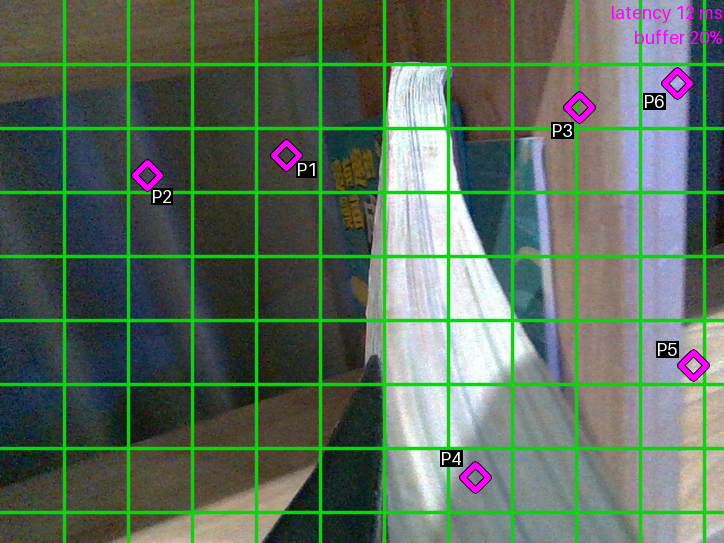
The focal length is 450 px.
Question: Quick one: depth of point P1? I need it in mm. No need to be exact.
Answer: 514 mm

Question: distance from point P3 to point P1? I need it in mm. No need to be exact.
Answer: 388 mm

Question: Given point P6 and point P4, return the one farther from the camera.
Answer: point P6

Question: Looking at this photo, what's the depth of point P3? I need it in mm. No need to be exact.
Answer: 173 mm

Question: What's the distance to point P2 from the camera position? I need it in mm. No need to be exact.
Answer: 475 mm

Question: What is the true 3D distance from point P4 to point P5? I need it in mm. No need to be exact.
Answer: 416 mm

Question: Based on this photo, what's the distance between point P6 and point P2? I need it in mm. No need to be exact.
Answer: 465 mm

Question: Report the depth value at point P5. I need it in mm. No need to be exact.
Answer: 379 mm

